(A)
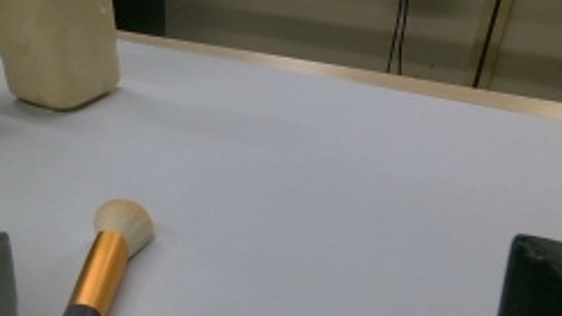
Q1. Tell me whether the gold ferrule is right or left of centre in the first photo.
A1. left

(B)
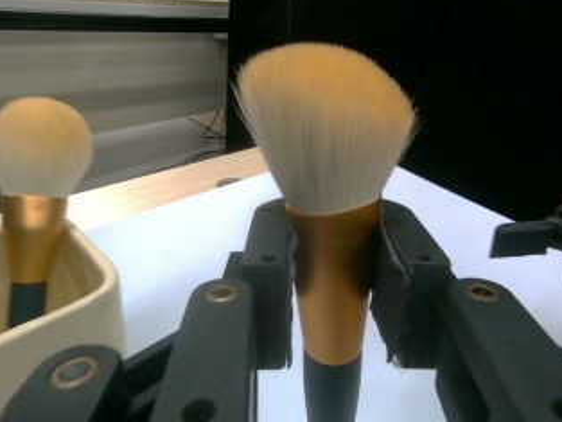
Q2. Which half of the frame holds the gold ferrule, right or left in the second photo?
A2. left

